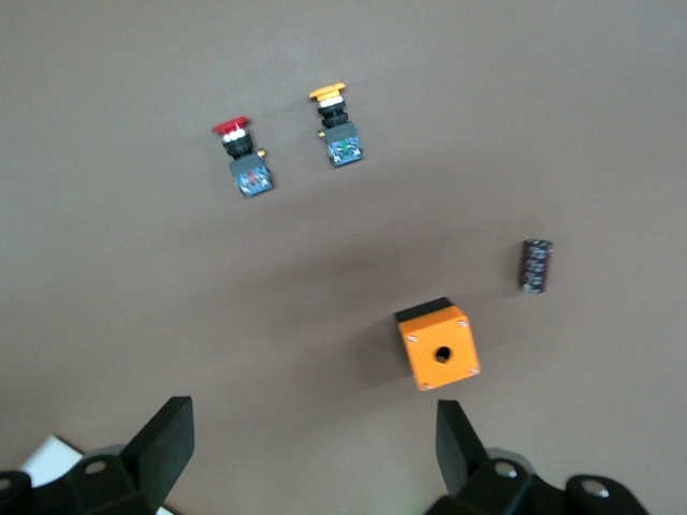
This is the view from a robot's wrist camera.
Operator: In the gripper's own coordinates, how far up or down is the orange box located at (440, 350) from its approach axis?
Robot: Down 8.5 cm.
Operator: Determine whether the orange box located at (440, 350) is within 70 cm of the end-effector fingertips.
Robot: Yep.
